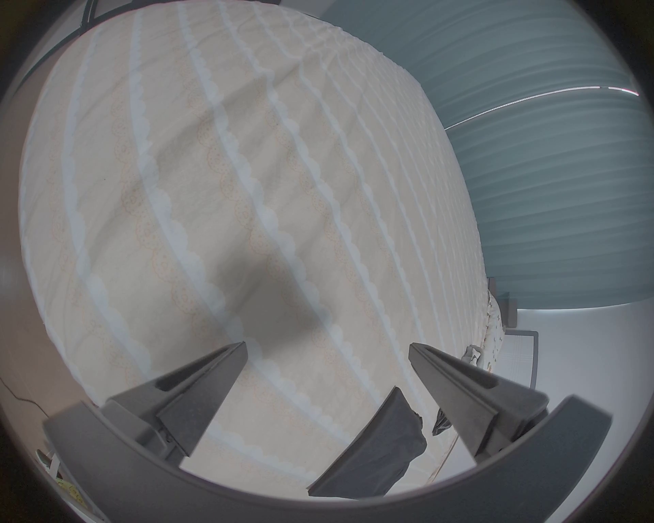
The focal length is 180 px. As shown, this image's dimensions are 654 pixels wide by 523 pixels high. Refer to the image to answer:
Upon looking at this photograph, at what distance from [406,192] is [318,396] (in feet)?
1.159

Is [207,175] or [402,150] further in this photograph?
[402,150]

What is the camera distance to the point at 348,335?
0.199 metres

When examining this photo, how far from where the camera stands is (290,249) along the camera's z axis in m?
0.163

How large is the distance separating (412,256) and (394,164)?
173mm

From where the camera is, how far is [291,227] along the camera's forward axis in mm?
164

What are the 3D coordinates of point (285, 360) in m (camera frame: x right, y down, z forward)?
(-0.039, 0.093, 0.151)

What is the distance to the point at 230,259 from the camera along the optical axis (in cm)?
13.0

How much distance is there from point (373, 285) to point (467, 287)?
598 millimetres

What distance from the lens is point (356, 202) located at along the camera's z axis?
0.721ft

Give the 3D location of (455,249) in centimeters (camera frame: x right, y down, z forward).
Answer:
(40.8, -3.9, 48.4)

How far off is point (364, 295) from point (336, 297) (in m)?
0.046

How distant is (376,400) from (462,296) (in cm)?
50.7

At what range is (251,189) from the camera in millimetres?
143

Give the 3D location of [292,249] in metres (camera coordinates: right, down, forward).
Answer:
(-0.032, -0.011, 0.164)

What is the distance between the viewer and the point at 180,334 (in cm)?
10.2

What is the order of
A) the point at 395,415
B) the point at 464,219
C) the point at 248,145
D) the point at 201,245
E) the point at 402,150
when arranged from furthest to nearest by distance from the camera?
1. the point at 464,219
2. the point at 402,150
3. the point at 395,415
4. the point at 248,145
5. the point at 201,245

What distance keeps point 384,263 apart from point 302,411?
0.212 m

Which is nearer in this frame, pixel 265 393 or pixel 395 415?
pixel 265 393

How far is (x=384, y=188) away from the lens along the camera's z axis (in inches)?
10.32

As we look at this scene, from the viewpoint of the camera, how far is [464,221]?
63.6cm

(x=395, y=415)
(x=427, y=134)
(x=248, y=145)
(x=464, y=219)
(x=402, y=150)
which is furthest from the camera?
(x=464, y=219)

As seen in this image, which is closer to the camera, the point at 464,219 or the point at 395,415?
the point at 395,415
